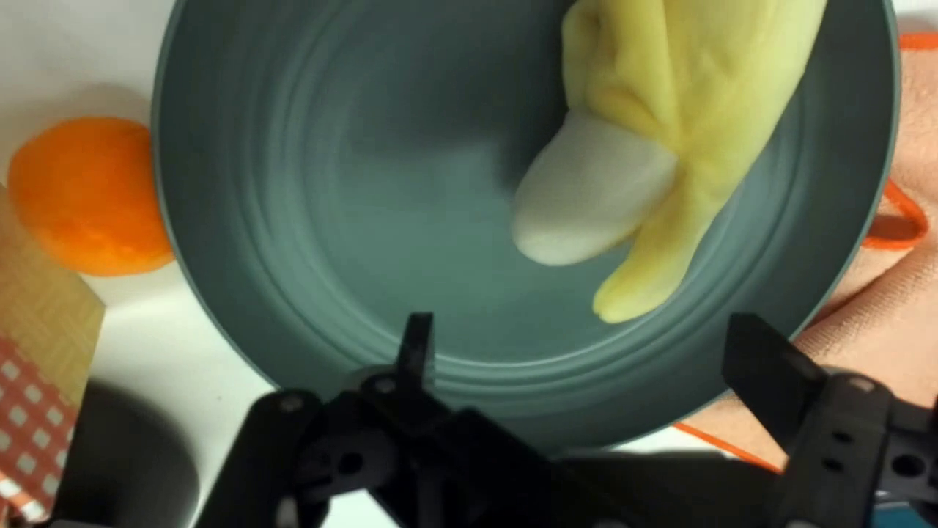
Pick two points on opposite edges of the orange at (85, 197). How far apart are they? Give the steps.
Actual size ≈ 5.1 cm
Opposite edges: (71, 119), (101, 276)
Size in the image = √((101 − 71)² + (276 − 119)²) = 160 px
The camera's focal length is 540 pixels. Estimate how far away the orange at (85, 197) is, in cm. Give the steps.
Distance from the camera = focal length × actual size / size in the image = 540 × 5.1 / 160 = 17.2 cm
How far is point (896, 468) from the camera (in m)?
0.113
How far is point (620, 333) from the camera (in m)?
0.252
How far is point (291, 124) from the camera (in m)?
0.194
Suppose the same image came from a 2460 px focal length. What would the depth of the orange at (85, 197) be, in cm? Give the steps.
Distance from the camera = focal length × actual size / size in the image = 2460 × 5.1 / 160 = 78.4 cm
